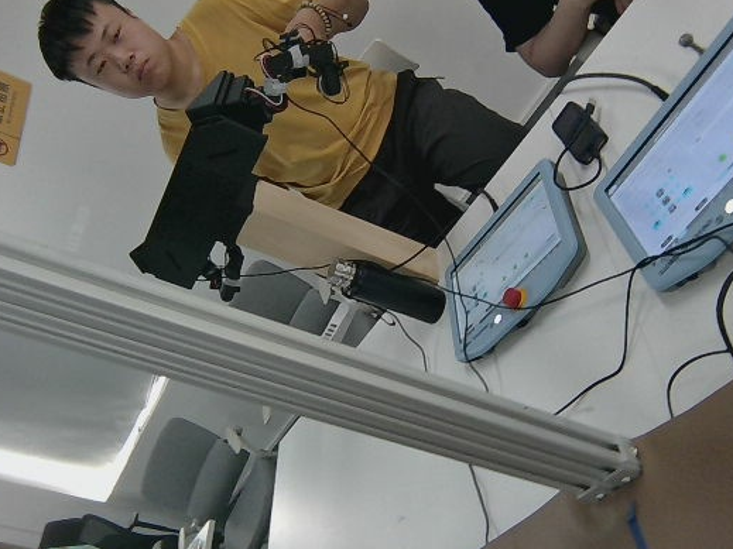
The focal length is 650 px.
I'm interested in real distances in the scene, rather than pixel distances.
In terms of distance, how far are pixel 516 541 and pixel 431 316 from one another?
1.750 ft

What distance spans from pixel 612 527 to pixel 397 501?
0.538 metres

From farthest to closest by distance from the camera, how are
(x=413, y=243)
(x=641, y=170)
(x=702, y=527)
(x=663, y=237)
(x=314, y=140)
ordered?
(x=314, y=140), (x=413, y=243), (x=641, y=170), (x=663, y=237), (x=702, y=527)

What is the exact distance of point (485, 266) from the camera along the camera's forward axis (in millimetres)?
1049

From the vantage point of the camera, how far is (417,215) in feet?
5.144

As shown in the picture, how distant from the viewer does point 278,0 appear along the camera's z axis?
1.406 m

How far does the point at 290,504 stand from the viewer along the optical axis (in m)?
1.397

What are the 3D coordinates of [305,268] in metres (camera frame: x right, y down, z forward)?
(-0.114, -0.011, 1.229)

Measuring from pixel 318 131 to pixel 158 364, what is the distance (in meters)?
1.133

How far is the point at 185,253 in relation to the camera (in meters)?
0.752

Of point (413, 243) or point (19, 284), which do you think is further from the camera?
point (413, 243)

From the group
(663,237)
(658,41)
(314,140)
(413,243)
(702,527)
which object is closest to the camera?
(702,527)

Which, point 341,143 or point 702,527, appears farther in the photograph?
point 341,143

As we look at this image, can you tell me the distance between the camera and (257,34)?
1426 mm

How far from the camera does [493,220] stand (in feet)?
3.508

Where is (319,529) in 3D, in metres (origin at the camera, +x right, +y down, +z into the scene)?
(-0.088, 0.482, 1.239)

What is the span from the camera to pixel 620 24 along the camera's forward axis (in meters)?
1.029

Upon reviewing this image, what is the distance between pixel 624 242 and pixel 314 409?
49.3 centimetres

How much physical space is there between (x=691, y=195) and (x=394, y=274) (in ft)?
1.797

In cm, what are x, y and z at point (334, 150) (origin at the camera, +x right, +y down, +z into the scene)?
(-7.5, -28.8, 150.7)

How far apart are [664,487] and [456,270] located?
0.628 m

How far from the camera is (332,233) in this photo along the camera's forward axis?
1.180 meters

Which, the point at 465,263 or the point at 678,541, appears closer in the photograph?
the point at 678,541
